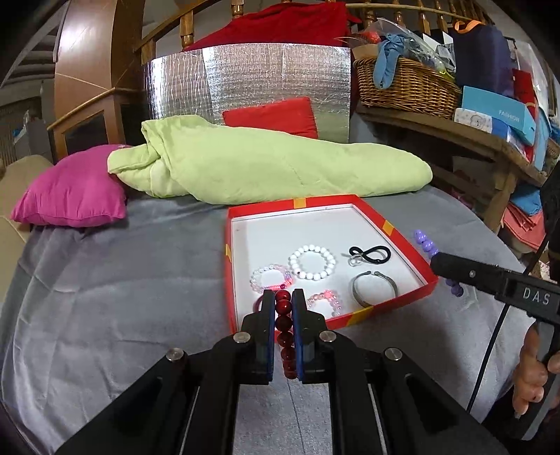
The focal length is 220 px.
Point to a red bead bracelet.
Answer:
[284,326]

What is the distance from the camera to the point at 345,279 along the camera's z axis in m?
0.274

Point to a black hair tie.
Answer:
[369, 254]

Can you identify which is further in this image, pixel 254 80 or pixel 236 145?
pixel 254 80

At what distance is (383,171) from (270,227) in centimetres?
32.7

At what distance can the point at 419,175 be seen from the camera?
0.487 meters

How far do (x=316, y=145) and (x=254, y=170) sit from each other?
0.166 metres

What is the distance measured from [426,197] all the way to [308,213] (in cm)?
37.8

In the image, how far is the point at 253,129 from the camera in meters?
0.468

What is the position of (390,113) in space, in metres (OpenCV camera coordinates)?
(0.452, -0.520, 0.681)

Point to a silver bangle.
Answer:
[375, 287]

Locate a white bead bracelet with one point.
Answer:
(312,261)

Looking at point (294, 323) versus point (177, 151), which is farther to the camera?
point (177, 151)

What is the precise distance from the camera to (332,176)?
1.534 feet

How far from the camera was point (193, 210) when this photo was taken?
1.576ft

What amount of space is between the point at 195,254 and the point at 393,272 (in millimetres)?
312

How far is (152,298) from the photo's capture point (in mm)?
261

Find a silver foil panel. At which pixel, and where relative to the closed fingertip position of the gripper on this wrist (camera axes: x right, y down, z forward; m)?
(245, 81), offset (-0.157, -0.767, 0.649)

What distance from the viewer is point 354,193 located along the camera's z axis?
479mm

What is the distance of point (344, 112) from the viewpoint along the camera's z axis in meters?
0.904

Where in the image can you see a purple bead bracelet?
(425, 243)

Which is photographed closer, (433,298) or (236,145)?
(433,298)

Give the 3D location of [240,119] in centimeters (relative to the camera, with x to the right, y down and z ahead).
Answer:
(-17.5, -54.0, 84.4)
